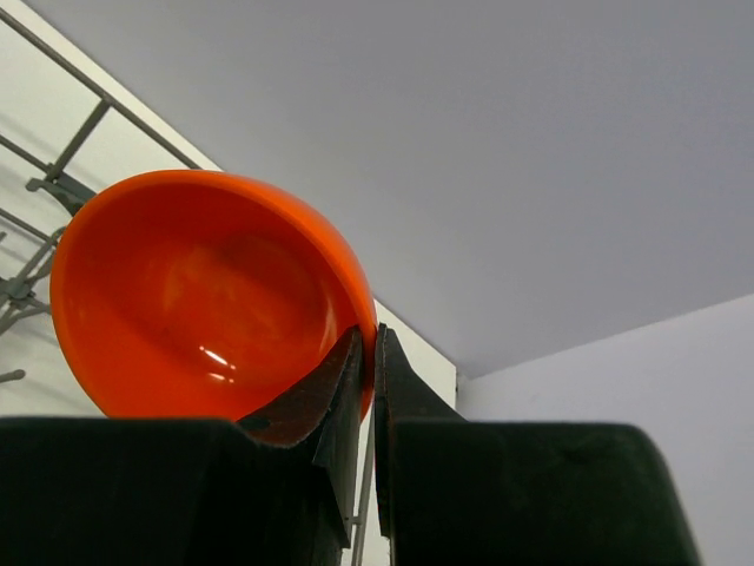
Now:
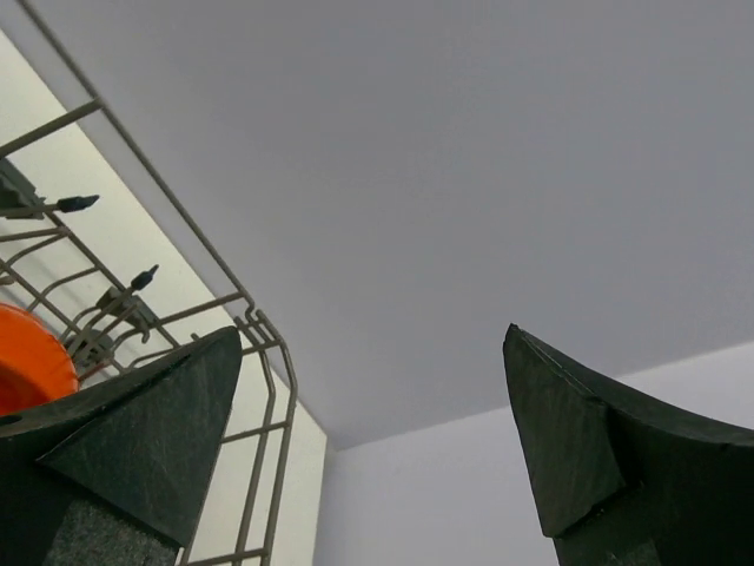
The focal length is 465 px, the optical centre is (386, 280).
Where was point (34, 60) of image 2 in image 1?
[97, 58]
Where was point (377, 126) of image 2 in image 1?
[438, 29]
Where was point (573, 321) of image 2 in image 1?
[736, 216]
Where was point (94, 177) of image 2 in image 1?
[175, 159]
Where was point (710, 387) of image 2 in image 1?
out of view
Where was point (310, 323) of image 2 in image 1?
[414, 262]
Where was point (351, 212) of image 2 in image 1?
[431, 138]
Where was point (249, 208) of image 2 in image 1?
[324, 156]
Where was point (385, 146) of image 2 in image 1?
[453, 51]
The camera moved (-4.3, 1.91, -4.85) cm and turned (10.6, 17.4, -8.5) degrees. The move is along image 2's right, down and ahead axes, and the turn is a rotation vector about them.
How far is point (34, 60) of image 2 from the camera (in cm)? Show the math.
Match in image 1: (97, 58)
Lens distortion: small
With the camera's turn undone = (97, 58) rotated by (-10.6, -17.4, 8.5) degrees = (-69, 56)
Parallax in x = -69 - 34 = -103 px
Pixels from centre = -69 - 386 = -455 px
Depth = (focal length * move right - pixels from centre * move ahead) / parallax = (465 * (-4.3) - (-455) * (-4.85)) / (-103) = (-1999.5 - 2206.75) / (-103) = -4206.25 / (-103) = 40.8 cm
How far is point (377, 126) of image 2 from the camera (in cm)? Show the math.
Match in image 1: (438, 29)
Lens distortion: small
With the camera's turn undone = (438, 29) rotated by (-10.6, -17.4, 8.5) degrees = (325, 130)
Parallax in x = 325 - 377 = -52 px
Pixels from centre = 325 - 386 = -61 px
Depth = (focal length * move right - pixels from centre * move ahead) / parallax = (465 * (-4.3) - (-61) * (-4.85)) / (-52) = (-1999.5 - 295.85) / (-52) = -2295.35 / (-52) = 44.1 cm
